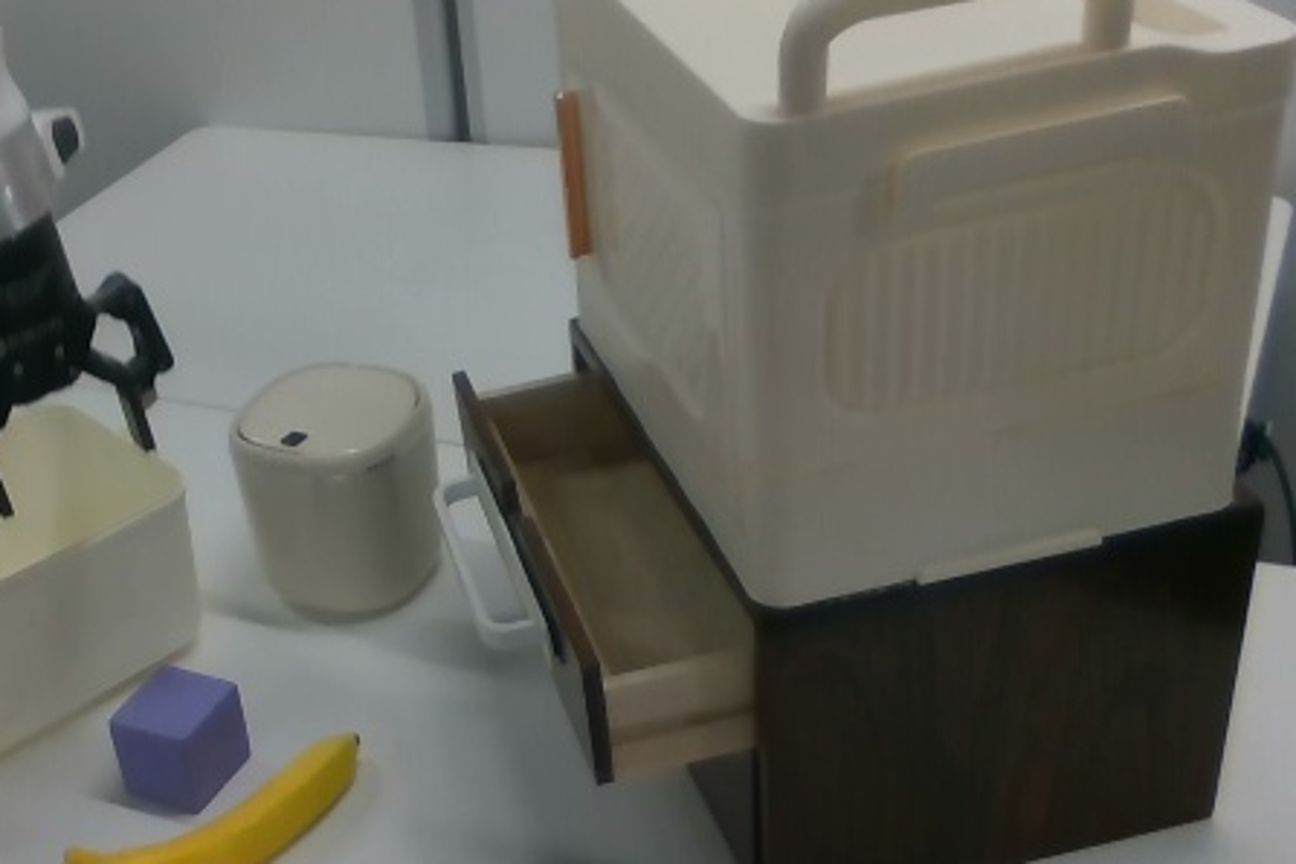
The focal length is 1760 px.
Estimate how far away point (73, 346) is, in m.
0.980
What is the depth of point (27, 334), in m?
0.972
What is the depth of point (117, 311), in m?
1.000
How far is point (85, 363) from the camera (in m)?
0.991
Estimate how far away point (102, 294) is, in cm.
99.4
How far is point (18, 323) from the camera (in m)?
0.940
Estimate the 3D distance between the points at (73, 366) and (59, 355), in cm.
1.8
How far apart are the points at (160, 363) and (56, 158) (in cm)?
13.3
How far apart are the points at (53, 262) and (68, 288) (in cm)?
1.9
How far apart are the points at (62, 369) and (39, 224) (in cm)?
8.8
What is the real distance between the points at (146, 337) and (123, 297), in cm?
2.9
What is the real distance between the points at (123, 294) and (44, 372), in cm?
6.2
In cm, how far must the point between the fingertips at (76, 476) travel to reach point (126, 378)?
6.9
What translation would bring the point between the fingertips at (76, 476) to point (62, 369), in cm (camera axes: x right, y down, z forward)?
0.0, -5.9, -4.5
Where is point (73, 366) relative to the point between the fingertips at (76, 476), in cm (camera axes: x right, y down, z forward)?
0.6, -6.1, -4.2
